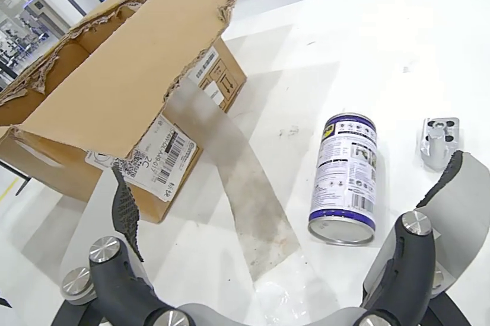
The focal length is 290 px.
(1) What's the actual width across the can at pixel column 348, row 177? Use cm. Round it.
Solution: 4 cm
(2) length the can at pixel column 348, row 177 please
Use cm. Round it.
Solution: 10 cm
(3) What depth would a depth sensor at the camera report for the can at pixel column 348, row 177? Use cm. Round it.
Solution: 20 cm
